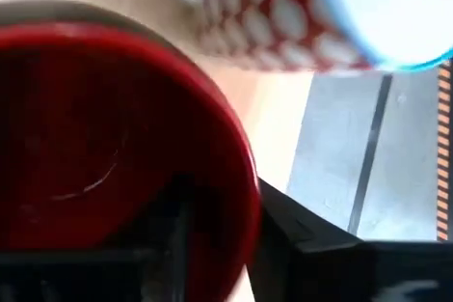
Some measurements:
TCP lateral offset to the red-and-white patterned mug at x=319, y=13: right 1.2 inches
axial distance tip to the red-and-white patterned mug at x=319, y=13: 0.2 inches
Vertical direction from the gripper axis to the red-and-white patterned mug at x=319, y=13 in wrist view: up
